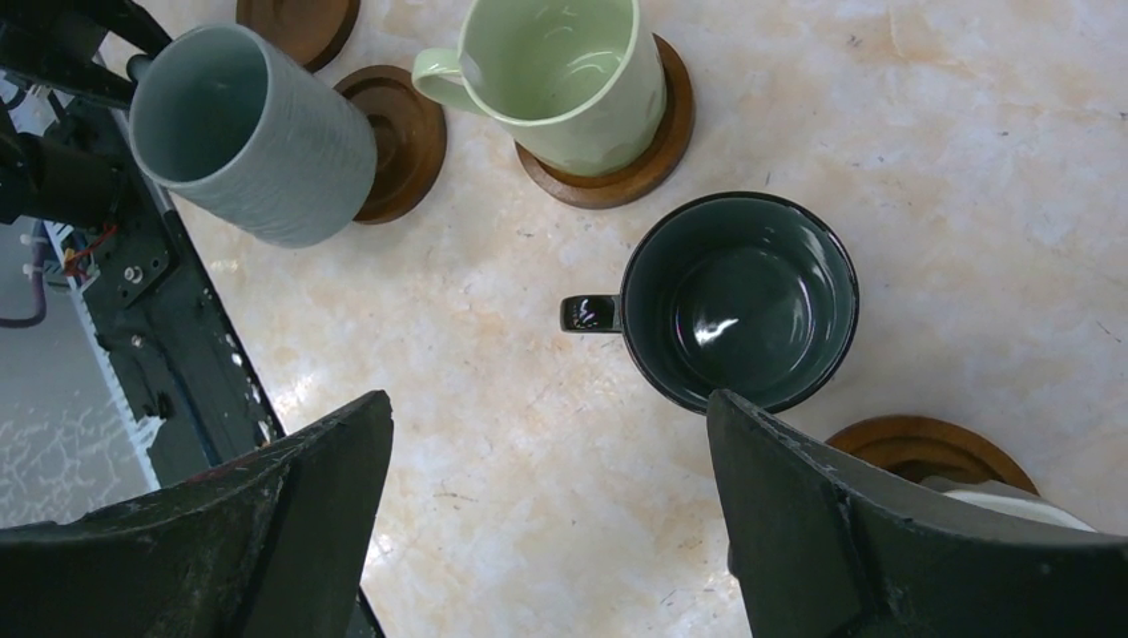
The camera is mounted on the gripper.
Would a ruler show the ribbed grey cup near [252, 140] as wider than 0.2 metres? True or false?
False
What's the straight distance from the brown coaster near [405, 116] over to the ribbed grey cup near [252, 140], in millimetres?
129 millimetres
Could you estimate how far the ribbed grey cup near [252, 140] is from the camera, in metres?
0.275 metres
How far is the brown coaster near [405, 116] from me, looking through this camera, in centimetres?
38.5 centimetres
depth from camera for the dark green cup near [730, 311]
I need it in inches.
11.8 inches
